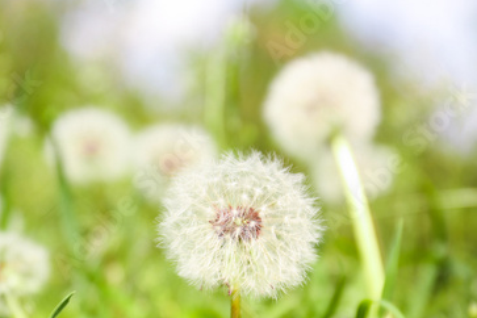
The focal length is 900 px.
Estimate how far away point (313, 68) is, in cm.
39.9
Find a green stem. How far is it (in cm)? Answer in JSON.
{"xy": [368, 272], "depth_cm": 33.9}
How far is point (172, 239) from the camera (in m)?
0.255
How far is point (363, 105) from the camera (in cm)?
39.6
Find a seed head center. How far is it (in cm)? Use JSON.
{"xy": [237, 224], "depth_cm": 24.7}
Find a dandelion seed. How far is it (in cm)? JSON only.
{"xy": [241, 226], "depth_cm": 24.7}
